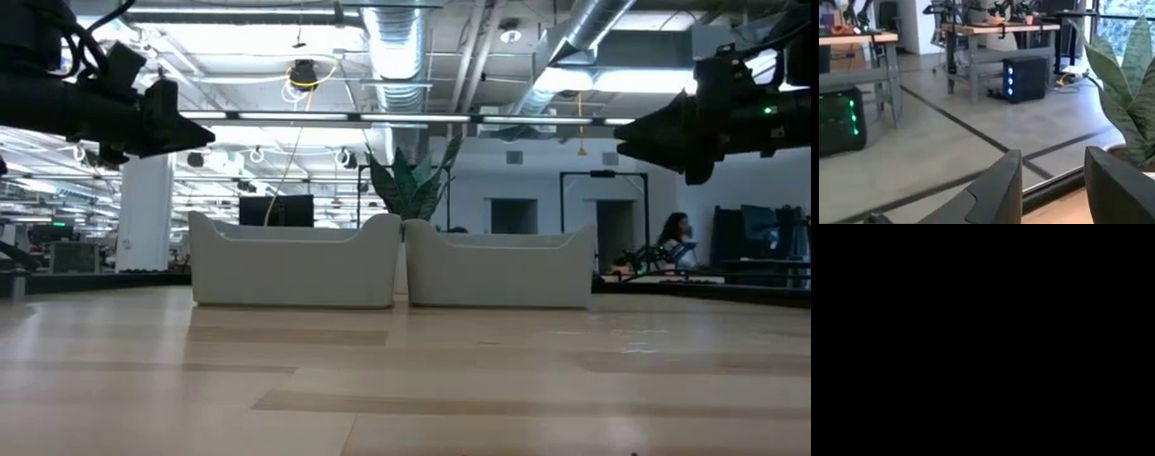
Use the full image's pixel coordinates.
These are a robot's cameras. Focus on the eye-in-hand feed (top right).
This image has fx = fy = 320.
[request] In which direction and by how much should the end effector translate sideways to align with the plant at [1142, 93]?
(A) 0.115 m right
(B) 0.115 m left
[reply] (A)
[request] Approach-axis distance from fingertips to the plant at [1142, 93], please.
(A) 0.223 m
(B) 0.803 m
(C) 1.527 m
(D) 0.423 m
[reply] (A)
